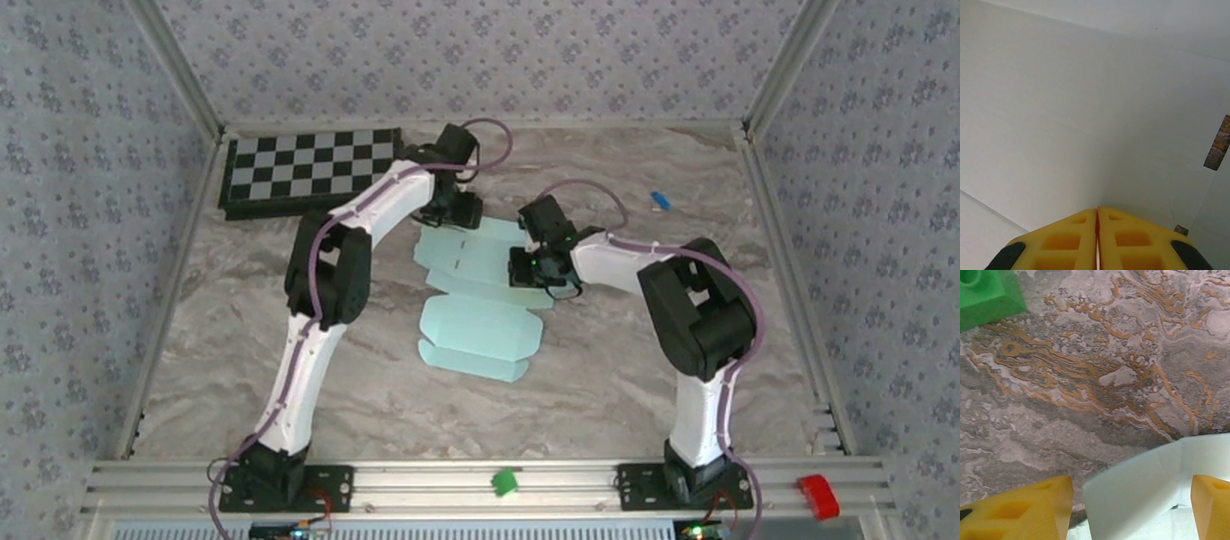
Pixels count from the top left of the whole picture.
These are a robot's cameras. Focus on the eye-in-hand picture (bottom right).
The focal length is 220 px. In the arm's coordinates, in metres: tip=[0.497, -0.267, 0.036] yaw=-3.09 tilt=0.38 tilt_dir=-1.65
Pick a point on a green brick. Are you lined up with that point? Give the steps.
Green brick: at (980, 293)
Going straight down, the gripper lands at: (1131, 488)
Error right in the picture ~ -0.052 m
Error up in the picture ~ 0.075 m
Picture right, in the arm's axes = (cos(yaw), sin(yaw)) = (cos(-3.09), sin(-3.09)) = (-0.999, -0.052)
Picture up, in the arm's axes = (-sin(yaw), cos(yaw)) = (0.052, -0.999)
Move = error right * picture right + error up * picture up = -0.052 * (-0.999, -0.052) + 0.075 * (0.052, -0.999) = (0.056, -0.072) m
Target = tip + move = (0.497, -0.267) + (0.056, -0.072) = (0.553, -0.339) m
Length of the move = sqrt(0.056**2 + (-0.072)**2) = 0.091 m
Lined up (within 0.02 m)? 0.091 >= 0.02, so no
